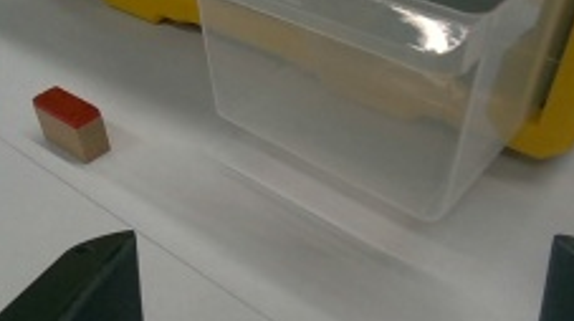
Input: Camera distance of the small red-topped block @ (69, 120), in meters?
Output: 0.252 meters
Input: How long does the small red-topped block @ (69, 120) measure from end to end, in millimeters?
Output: 41 millimeters
